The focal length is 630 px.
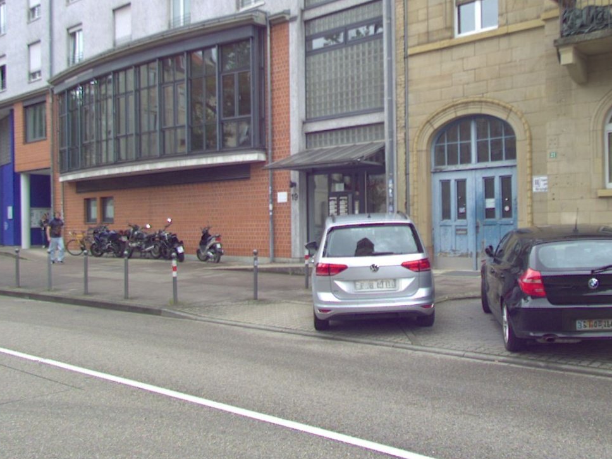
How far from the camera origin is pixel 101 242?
79.2 ft

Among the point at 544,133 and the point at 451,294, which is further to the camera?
the point at 544,133

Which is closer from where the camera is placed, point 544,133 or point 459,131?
point 544,133

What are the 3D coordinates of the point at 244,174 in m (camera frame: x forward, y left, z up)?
(19.94, 1.91, 1.69)

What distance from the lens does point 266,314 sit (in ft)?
35.2

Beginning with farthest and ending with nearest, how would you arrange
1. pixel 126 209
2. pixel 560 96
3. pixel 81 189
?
1. pixel 81 189
2. pixel 126 209
3. pixel 560 96

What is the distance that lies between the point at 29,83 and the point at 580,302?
29037 mm

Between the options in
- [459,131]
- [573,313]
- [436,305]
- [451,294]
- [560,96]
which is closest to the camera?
[573,313]

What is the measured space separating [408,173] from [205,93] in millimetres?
11759

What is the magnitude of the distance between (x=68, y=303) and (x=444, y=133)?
9772mm

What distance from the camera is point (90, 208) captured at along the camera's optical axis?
26.7 metres

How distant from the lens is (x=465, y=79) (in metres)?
14.8

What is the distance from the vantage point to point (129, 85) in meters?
24.5

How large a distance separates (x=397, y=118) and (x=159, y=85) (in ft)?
29.8

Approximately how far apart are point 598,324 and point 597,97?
24.3 feet

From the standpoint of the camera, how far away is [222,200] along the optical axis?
20576 mm

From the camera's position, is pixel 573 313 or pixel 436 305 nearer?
pixel 573 313

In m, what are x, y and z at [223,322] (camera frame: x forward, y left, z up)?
(10.38, 1.34, -1.47)

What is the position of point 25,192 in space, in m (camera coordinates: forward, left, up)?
(30.67, 13.52, 1.75)

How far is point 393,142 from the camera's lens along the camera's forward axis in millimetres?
16093

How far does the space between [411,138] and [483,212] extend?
2.58 metres

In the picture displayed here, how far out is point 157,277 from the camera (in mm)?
17150

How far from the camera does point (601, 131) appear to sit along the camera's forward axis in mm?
12450
